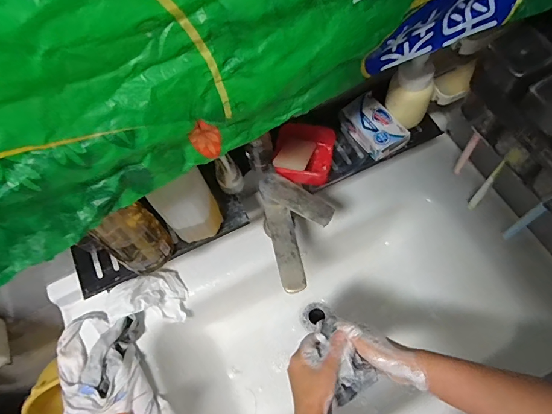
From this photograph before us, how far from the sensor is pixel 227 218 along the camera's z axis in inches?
21.18

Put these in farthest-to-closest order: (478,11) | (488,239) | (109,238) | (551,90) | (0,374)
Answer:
1. (0,374)
2. (488,239)
3. (109,238)
4. (551,90)
5. (478,11)

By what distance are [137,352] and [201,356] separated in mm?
125

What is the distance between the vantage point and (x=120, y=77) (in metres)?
0.234

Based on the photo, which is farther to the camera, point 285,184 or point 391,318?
point 391,318

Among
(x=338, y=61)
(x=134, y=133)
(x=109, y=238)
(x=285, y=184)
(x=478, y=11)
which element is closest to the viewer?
(x=134, y=133)

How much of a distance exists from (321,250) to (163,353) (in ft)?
1.130

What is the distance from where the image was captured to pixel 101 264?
0.525 meters

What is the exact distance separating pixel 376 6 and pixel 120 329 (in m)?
0.556

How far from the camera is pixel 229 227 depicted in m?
0.532

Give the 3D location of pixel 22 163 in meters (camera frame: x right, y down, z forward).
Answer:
(-0.153, -0.025, 0.234)

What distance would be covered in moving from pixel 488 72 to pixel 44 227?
490mm

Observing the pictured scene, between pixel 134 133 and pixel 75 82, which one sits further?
pixel 134 133

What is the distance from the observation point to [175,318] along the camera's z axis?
630 mm

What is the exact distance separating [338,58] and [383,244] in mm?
523

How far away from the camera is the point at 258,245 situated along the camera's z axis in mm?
738

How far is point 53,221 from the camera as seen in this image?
0.283 meters

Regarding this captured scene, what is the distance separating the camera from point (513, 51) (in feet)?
1.340

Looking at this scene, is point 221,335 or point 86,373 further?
point 221,335

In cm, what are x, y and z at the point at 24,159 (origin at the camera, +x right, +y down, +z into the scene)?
(-15.1, -2.8, 23.3)

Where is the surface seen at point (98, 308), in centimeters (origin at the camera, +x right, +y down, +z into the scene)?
(-30.9, 18.1, 64.7)

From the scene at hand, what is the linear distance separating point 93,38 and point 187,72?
56mm

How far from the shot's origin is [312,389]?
1.412ft
